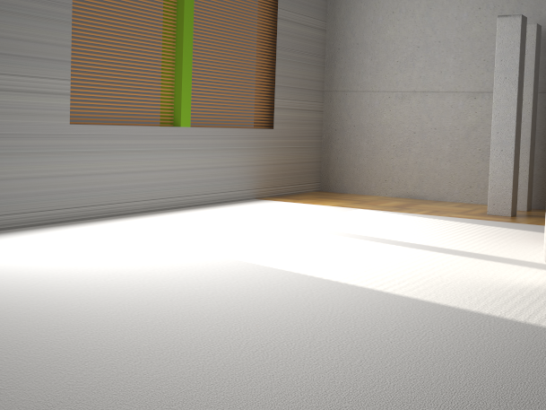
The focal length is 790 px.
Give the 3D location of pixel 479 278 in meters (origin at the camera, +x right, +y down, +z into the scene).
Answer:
(0.99, 0.35, 3.91)

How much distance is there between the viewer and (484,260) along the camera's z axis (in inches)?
175

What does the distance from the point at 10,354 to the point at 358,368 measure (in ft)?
3.40

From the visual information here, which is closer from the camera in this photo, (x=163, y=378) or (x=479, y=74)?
(x=163, y=378)

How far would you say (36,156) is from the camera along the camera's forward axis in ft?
16.5

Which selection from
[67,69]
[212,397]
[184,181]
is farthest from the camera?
[184,181]

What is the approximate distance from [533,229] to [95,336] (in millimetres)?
4235

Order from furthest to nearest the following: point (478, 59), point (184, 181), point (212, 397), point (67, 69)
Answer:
point (478, 59) > point (184, 181) > point (67, 69) > point (212, 397)

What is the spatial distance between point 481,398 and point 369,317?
0.88 meters

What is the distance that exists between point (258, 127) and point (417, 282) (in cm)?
408

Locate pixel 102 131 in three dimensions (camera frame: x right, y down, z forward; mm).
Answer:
(-1210, -522, 5561)

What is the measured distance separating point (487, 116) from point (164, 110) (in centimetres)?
329

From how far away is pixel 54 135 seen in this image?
203 inches

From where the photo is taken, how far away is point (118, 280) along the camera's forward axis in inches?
138

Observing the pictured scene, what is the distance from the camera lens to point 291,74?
7930mm

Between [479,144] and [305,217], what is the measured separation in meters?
2.51

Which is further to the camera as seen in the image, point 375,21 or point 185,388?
point 375,21

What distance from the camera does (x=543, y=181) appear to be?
7.56 m

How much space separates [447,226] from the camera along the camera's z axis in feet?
19.5

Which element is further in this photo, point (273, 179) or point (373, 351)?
point (273, 179)

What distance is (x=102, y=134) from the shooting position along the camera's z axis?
5567mm

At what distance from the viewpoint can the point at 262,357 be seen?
8.03 feet

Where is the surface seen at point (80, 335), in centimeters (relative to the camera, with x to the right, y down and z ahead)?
(-63, 43, 260)
